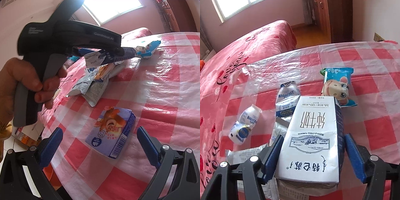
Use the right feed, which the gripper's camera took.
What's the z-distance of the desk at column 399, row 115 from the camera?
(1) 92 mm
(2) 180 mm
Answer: 2
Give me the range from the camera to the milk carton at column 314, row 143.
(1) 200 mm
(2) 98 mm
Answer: 2
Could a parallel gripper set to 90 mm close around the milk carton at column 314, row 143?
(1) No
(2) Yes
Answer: 2
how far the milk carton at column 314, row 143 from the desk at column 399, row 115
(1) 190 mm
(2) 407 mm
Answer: 1
